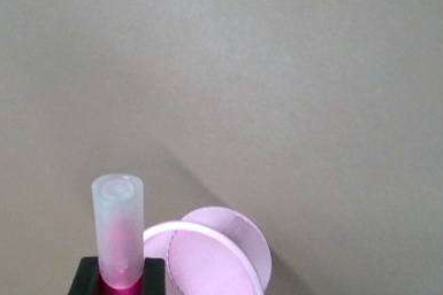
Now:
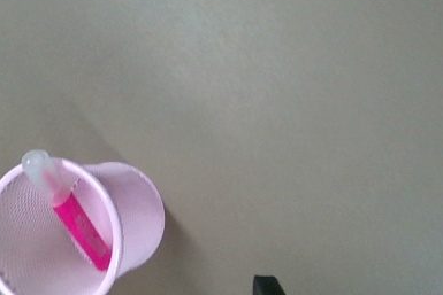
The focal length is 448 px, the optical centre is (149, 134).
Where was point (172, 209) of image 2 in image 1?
[278, 248]
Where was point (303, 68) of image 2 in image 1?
[405, 106]
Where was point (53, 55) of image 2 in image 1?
[142, 101]
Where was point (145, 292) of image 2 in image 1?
out of view
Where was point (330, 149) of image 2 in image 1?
[440, 185]
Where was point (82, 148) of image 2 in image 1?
[180, 192]
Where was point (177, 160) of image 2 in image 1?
[280, 200]
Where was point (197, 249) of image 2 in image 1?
[307, 287]
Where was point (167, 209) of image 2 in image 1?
[273, 249]
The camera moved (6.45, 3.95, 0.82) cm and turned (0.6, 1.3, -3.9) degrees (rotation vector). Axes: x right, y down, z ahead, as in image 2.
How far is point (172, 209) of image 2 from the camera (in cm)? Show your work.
In image 1: (278, 248)
Lens distortion: small
Without the rotation = (278, 248) rotated by (-0.6, -1.3, 3.9) degrees = (259, 260)
Shift in x = 259 - 172 = 87 px
Pixels from centre = 259 - 149 = 110 px
Depth = (focal length * move right - pixels from centre * move ahead) / shift = (448 * 6.45 - 110 * 0.82) / 87 = (2889.6 - 90.2) / 87 = 2799.4 / 87 = 32.2 cm
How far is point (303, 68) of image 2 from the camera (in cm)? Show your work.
In image 1: (405, 106)
Lens distortion: small
Without the rotation = (405, 106) rotated by (-0.6, -1.3, 3.9) degrees = (393, 128)
Shift in x = 393 - 303 = 90 px
Pixels from centre = 393 - 149 = 244 px
Depth = (focal length * move right - pixels from centre * move ahead) / shift = (448 * 6.45 - 244 * 0.82) / 90 = (2889.6 - 200.08) / 90 = 2689.52 / 90 = 29.9 cm
